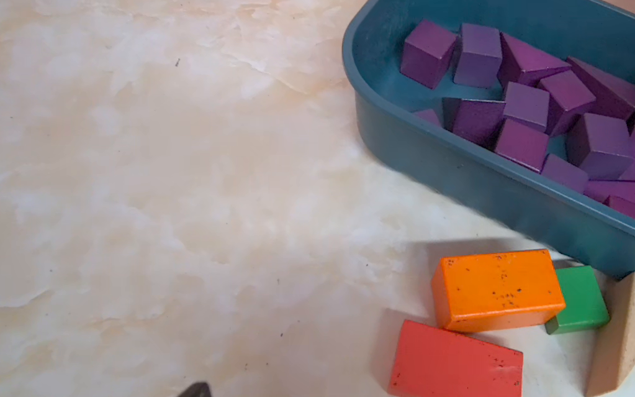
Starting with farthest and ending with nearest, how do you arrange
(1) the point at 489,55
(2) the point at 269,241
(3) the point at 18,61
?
1. (3) the point at 18,61
2. (1) the point at 489,55
3. (2) the point at 269,241

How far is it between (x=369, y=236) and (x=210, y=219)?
0.087m

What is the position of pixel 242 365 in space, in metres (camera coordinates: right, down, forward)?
(-0.031, 0.071, 0.213)

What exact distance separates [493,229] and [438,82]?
0.112 m

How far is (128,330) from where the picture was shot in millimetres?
226

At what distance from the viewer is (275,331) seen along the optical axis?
219mm

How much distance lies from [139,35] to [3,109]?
87 millimetres

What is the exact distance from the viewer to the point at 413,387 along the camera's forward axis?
0.187 meters

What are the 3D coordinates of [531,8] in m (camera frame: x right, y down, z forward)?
(0.151, -0.127, 0.262)

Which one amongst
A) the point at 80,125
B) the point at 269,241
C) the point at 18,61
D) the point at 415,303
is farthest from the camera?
the point at 18,61

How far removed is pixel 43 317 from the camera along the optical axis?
232 mm

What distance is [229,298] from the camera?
0.230m

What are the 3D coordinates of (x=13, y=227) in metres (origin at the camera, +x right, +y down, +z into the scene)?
(-0.146, 0.011, 0.256)

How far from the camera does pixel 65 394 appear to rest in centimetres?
21.5

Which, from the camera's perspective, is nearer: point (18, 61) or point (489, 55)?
point (489, 55)

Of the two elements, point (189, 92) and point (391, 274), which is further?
point (189, 92)

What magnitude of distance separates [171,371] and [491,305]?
148 mm

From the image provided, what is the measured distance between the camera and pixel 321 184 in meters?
0.257

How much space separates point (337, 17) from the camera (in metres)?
0.333

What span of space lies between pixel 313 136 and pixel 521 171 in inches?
5.44

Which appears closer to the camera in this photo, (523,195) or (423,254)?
(523,195)

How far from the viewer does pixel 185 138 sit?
0.917 ft

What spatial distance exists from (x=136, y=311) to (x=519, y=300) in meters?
0.183
